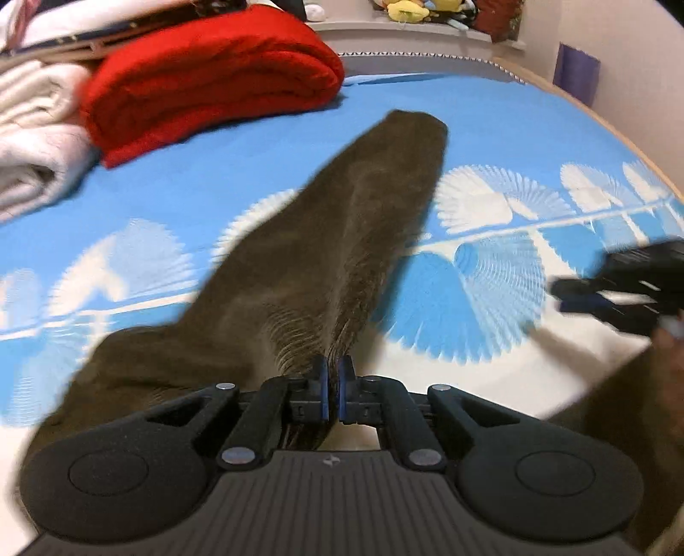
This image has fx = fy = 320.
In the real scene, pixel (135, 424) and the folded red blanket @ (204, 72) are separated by 24 inches, point to point.
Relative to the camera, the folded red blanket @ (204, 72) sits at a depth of 18 inches.
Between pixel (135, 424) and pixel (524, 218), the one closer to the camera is pixel (135, 424).
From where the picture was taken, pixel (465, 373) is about 12 inches away.
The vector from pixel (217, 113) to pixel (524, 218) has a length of 24 inches.
